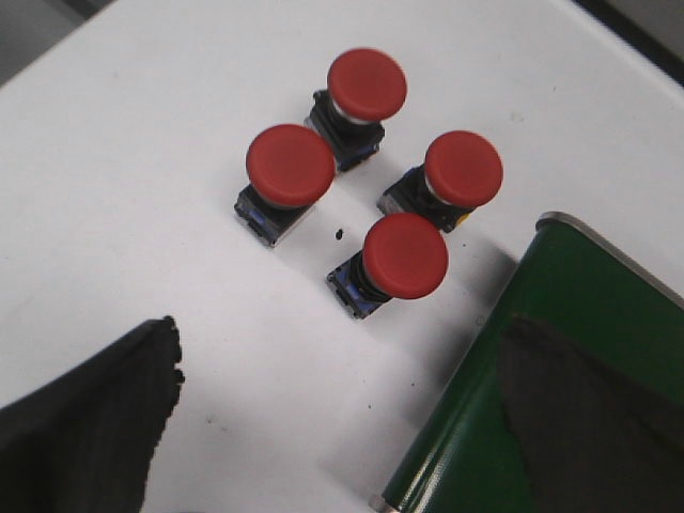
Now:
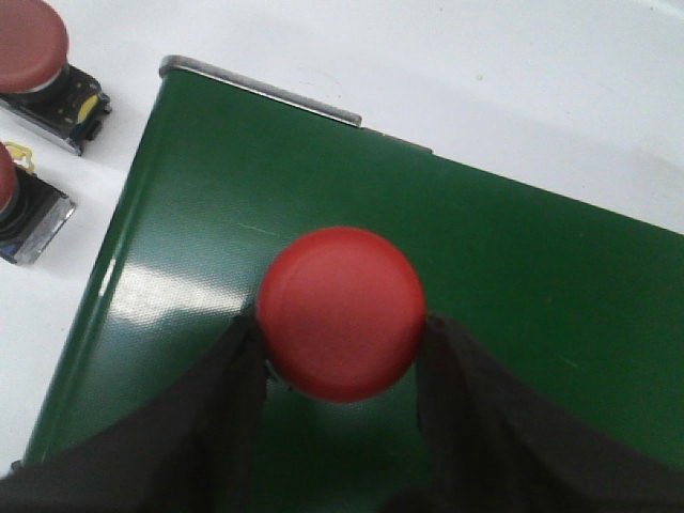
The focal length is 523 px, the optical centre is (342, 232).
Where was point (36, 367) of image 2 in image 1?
[338, 405]
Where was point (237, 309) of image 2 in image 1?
hidden
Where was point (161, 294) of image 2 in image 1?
hidden
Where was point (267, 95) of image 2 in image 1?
[627, 266]
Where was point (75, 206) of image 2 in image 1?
hidden
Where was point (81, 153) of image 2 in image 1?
hidden
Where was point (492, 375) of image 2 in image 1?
on the gripper
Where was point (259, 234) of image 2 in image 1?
hidden
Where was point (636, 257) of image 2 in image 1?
out of view
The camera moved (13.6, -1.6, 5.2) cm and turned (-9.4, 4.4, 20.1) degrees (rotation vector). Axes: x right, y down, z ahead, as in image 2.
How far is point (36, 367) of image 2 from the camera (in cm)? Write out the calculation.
In image 1: (338, 405)
Lens distortion: small
Corrected for the turn = (338, 405) rotated by (9.4, -4.4, -20.1) degrees = (342, 314)
Disparity in x = 342 − 36 = 306 px
Pixels from centre = 342 − 342 = 0 px
Depth = (focal length × move right − pixels from centre × move ahead) / disparity = (523 × 13.6 − 0 × 5.2) / 306 = (7112.8 − 0) / 306 = 7112.8 / 306 = 23.2 cm
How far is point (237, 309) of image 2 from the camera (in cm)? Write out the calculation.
In image 1: hidden, so can't triangulate
Estimated depth ≈ 19.0 cm
